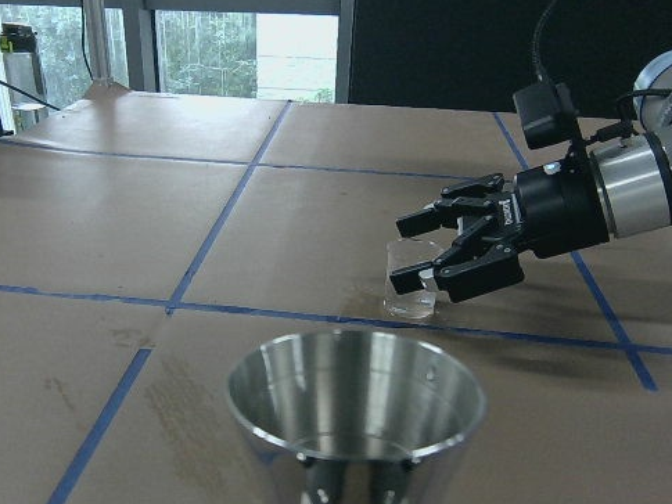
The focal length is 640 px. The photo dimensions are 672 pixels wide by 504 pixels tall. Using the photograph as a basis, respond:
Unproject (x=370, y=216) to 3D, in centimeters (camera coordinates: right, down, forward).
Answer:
(4.1, -4.3, 78.3)

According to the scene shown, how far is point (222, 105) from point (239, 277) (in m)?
0.683

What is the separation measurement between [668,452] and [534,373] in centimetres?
10.6

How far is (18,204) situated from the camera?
0.762 m

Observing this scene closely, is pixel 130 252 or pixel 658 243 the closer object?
pixel 130 252

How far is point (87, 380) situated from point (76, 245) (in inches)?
9.51

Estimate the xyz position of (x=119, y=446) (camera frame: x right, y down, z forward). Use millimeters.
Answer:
(-143, 129, 415)

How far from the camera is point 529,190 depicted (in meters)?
0.513

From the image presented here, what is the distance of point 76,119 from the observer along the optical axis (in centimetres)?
109.9

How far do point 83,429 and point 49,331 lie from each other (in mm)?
134

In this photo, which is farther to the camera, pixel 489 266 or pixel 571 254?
pixel 571 254

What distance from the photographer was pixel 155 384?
0.474m

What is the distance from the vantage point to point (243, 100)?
1.270m

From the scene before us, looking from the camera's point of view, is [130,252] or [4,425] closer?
[4,425]

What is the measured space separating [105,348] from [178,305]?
0.275 feet

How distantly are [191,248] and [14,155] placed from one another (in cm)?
41.1

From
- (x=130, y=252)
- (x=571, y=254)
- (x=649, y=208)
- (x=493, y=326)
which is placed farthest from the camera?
(x=571, y=254)

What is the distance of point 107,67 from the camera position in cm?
125.3

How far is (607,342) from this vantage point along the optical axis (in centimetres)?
56.4

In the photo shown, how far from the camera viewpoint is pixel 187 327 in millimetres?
545

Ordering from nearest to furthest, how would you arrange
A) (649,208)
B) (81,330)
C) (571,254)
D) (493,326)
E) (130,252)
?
1. (649,208)
2. (81,330)
3. (493,326)
4. (130,252)
5. (571,254)

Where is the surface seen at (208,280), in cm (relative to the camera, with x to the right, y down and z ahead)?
(-12.4, 2.8, 62.2)

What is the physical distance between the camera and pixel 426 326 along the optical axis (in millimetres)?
571
